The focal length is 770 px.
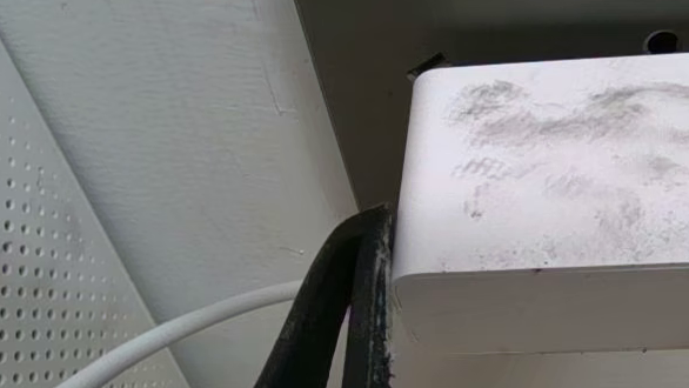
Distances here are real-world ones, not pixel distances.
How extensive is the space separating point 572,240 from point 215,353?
0.14 meters

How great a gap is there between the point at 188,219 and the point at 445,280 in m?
0.10

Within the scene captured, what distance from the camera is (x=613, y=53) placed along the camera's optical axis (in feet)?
0.44

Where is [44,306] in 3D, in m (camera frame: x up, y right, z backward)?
(-0.024, -0.061, -0.174)

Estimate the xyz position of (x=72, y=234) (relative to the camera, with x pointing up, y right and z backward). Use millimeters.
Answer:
(-9, -58, -183)

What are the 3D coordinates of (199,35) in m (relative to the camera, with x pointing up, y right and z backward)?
(0.031, -0.027, -0.163)

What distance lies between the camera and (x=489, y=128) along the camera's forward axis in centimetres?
13.2

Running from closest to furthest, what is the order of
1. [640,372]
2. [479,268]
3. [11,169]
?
[479,268], [11,169], [640,372]

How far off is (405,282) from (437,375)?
0.363 ft

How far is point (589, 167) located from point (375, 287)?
40mm

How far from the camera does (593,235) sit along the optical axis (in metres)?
0.11

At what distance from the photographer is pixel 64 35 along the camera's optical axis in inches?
6.59

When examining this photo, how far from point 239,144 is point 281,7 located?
0.04 m

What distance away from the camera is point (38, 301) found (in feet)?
0.56

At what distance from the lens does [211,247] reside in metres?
0.21

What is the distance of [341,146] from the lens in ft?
0.54

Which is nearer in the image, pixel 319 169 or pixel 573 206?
pixel 573 206

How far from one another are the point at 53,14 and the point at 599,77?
0.10 m

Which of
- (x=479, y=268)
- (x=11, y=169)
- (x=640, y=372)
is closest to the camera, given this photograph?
(x=479, y=268)

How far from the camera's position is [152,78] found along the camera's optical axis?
17.2cm

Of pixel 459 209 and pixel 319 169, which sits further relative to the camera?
pixel 319 169

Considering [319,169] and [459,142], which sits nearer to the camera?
[459,142]

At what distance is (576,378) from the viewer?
0.688ft
